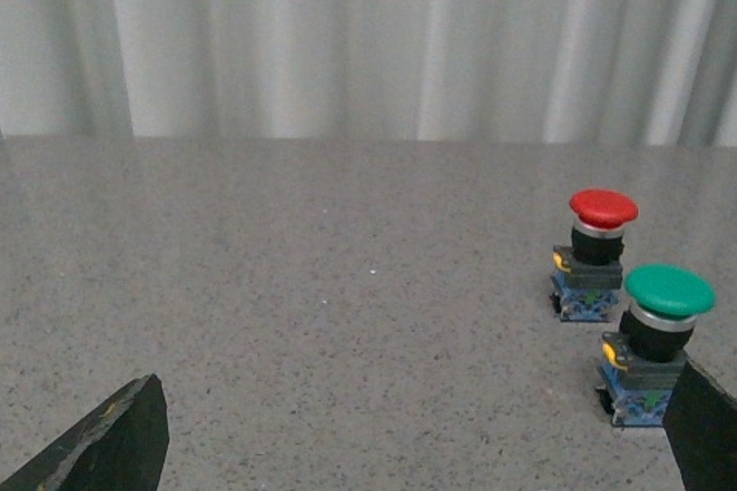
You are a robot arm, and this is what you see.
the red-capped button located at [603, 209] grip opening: 1.5 in.
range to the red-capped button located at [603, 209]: 13.7 in.
